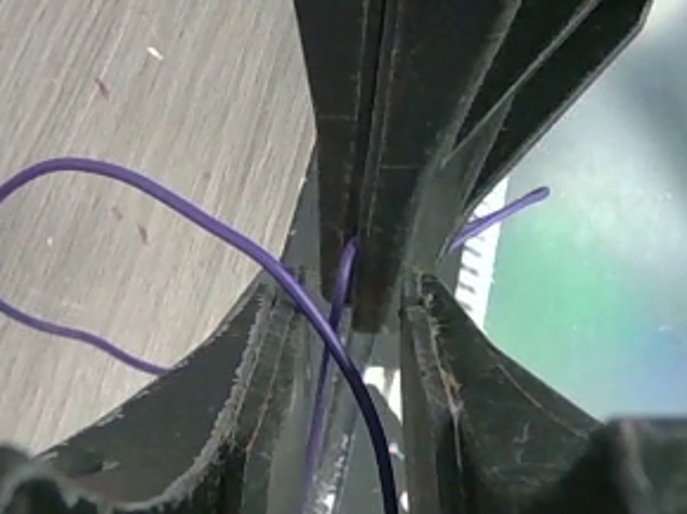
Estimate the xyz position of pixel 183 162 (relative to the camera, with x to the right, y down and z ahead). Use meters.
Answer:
(-0.077, -0.046, 0.452)

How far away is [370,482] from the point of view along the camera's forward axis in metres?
0.463

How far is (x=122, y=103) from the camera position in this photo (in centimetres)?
44.1

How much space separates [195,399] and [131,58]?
386mm

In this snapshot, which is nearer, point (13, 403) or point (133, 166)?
point (13, 403)

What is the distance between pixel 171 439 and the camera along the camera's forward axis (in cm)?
8.0

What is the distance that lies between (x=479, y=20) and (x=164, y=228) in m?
0.336

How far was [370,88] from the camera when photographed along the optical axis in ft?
0.453

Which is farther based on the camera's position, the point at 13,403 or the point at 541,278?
the point at 541,278

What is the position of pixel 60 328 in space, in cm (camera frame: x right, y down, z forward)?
(-11.9, 2.9, 40.1)

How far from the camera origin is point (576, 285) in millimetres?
574

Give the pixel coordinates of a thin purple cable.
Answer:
(81, 164)

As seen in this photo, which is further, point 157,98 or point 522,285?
point 522,285

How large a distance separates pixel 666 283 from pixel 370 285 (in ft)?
1.669

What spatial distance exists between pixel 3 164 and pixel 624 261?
387 mm

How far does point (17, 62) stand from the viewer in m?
0.418

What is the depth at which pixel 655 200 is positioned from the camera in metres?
0.636

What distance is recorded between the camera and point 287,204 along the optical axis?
47.8 centimetres
